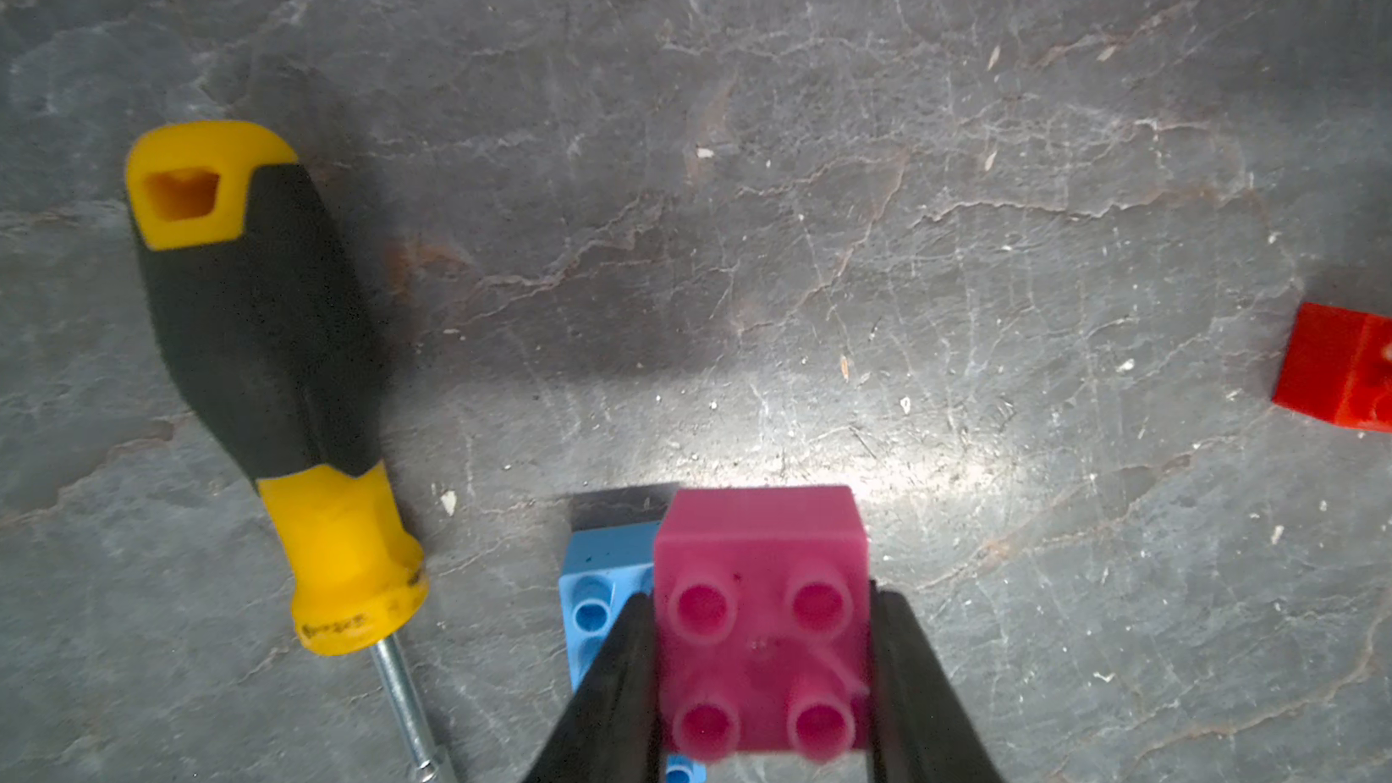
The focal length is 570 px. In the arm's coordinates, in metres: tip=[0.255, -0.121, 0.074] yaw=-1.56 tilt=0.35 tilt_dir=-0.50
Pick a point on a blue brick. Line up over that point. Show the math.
Blue brick: pixel (612, 554)
Going straight down, the gripper lands at: (758, 635)
Offset right in the picture ~ -0.028 m
Offset up in the picture ~ -0.014 m (measured in the arm's xy plane; from this camera angle, the point appears above the landing spot)
Picture right, in the arm's axes = (cos(yaw), sin(yaw)) = (cos(-1.56), sin(-1.56)) = (0.011, -1.000)
Picture up, in the arm's axes = (-sin(yaw), cos(yaw)) = (1.000, 0.011)
Move = offset right * picture right + offset up * picture up = -0.028 * (0.011, -1.000) + (-0.014) * (1.000, 0.011) = (-0.014, 0.028) m
Goal = tip + move = (0.255, -0.121) + (-0.014, 0.028) = (0.241, -0.093) m
Distance to move = sqrt((-0.014)**2 + 0.028**2) = 0.031 m
Lined up before moving (within 0.02 m)? 0.031 >= 0.02, so no
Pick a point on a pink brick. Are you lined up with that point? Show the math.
Pink brick: pixel (759, 554)
Going straight down, the gripper lands at: (758, 635)
Offset right in the picture ~ -0.001 m
Offset up in the picture ~ 0.020 m
Picture right, in the arm's axes = (cos(yaw), sin(yaw)) = (cos(-1.56), sin(-1.56)) = (0.011, -1.000)
Picture up, in the arm's axes = (-sin(yaw), cos(yaw)) = (1.000, 0.011)
Move = offset right * picture right + offset up * picture up = -0.001 * (0.011, -1.000) + 0.020 * (1.000, 0.011) = (0.020, 0.001) m
Goal = tip + move = (0.255, -0.121) + (0.020, 0.001) = (0.275, -0.120) m
Distance to move = sqrt(0.020**2 + 0.001**2) = 0.02002 m
Lined up (within 0.02 m)? 0.02002 >= 0.02, so no
